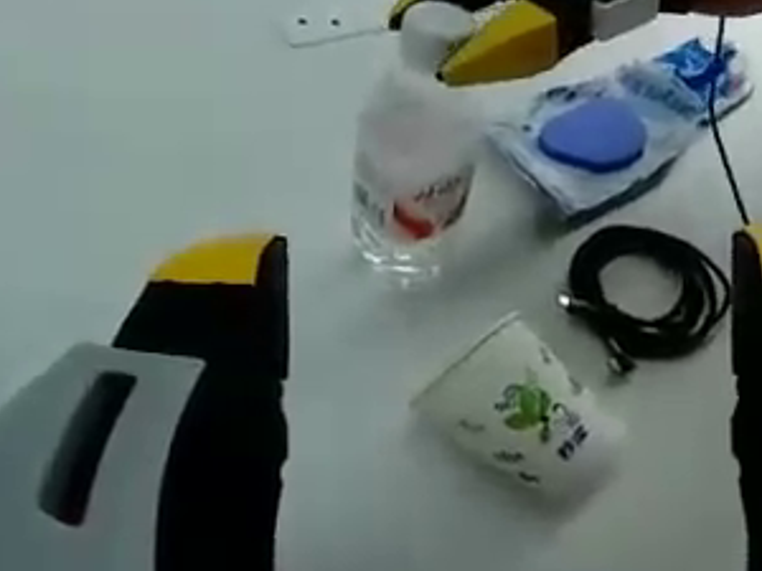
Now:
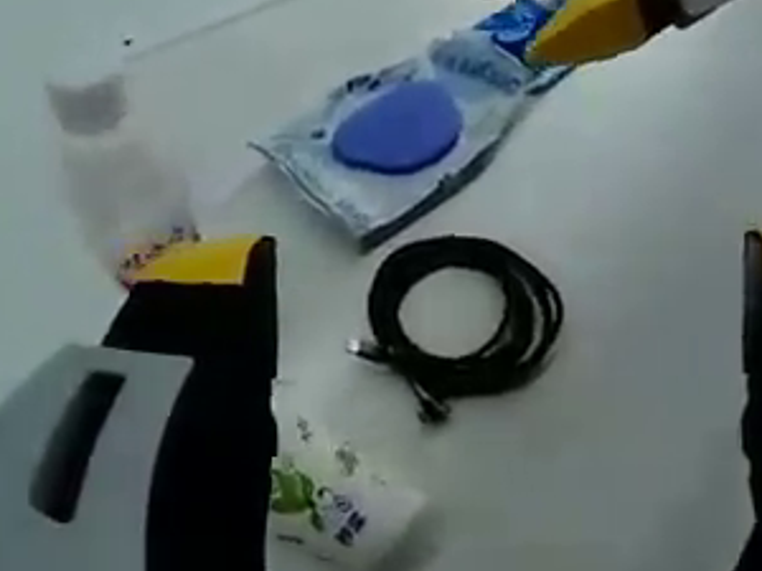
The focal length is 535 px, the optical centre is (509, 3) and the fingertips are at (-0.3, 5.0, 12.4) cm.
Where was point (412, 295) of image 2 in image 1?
[608, 268]
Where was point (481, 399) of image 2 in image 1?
[657, 360]
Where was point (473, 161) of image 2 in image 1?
[659, 169]
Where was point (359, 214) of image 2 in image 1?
[566, 198]
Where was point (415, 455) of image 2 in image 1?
[611, 396]
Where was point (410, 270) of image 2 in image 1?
[605, 249]
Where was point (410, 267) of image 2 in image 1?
[605, 247]
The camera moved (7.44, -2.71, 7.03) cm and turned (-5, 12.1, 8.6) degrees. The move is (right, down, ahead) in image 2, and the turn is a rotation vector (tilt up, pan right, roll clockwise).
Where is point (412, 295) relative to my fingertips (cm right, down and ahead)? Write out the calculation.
Same point in image 1: (608, 268)
Lens distortion: too large to triangulate
Depth ≈ 27.5 cm
Right of the camera ≈ -5.7 cm
Down from the camera ≈ 17.0 cm
From the fingertips = (right, down, depth) - fingertips = (-5.7, 17.0, 27.5) - (-0.3, 5.0, 12.4) = (-5.4, 12.0, 15.1) cm
Would closing now pinch that exact spot? no
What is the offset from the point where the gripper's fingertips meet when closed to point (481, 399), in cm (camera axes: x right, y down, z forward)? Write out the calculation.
Same point in image 1: (657, 360)
Lens distortion: too large to triangulate
Depth ≈ 22.3 cm
Right of the camera ≈ -1.5 cm
Down from the camera ≈ 20.7 cm
From the fingertips = (right, down, depth) - fingertips = (-1.5, 20.7, 22.3) - (-0.3, 5.0, 12.4) = (-1.2, 15.7, 9.9) cm
Would closing now pinch that exact spot? no
